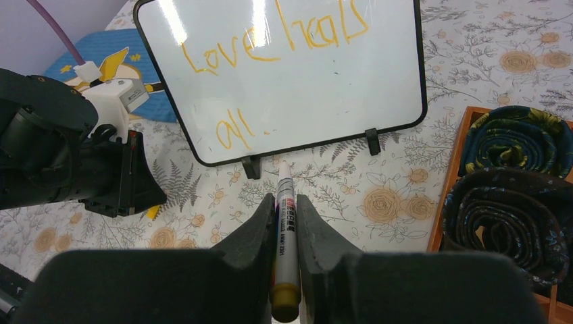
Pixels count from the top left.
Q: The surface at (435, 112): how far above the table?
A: about 0mm
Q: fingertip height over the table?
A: about 202mm
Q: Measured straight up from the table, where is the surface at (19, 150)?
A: about 211mm
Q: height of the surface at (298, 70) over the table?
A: about 103mm
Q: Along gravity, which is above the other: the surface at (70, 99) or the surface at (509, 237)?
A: the surface at (70, 99)
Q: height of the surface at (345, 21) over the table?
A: about 135mm
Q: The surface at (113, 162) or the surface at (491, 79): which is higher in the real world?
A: the surface at (113, 162)
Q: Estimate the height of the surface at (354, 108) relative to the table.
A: about 57mm
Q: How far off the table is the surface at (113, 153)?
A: about 123mm
